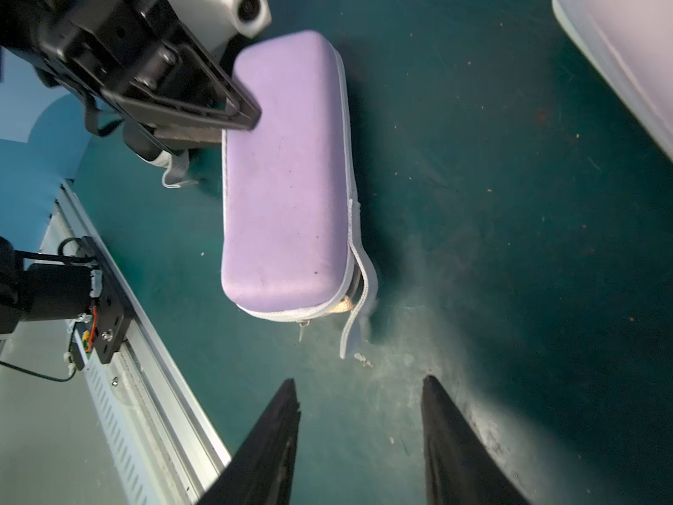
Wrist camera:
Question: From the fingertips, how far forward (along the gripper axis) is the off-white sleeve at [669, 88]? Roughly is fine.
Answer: 5 centimetres.

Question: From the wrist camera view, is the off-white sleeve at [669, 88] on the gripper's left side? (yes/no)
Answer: no

